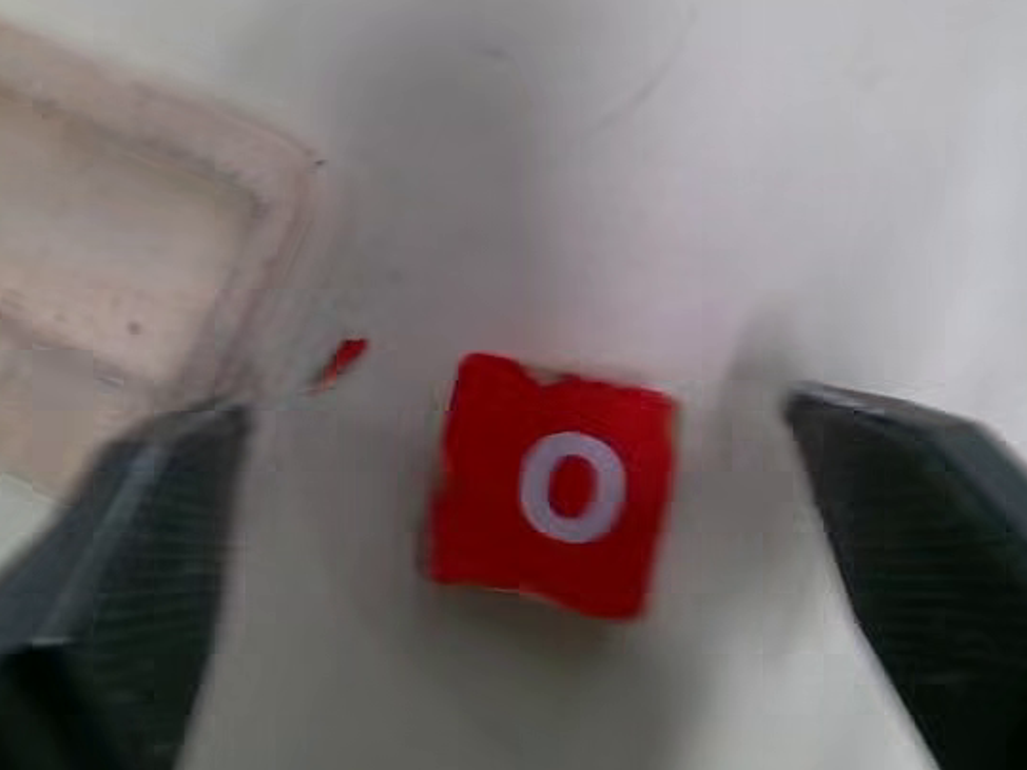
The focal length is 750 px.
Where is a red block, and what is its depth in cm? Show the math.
Position in the image: (554, 499)
Endpoints: (445, 464), (664, 512)
Size in the image = sqrt((664 - 445)^2 + (512 - 464)^2) = 224 px
Physical size ≈ 3.0 cm
Distance = focal length * physical size / size in the image = 750 * 3.0 / 224 = 10.0 cm
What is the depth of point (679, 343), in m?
0.110
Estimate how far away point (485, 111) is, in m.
0.118
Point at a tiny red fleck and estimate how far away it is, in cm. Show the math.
Position in the image: (350, 350)
Endpoints: (315, 391), (360, 339)
Size in the image = sqrt((360 - 315)^2 + (391 - 339)^2) = 69 px
Physical size ≈ 1.0 cm
Distance = focal length * physical size / size in the image = 750 * 1.0 / 69 = 10.9 cm
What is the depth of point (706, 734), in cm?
10.0
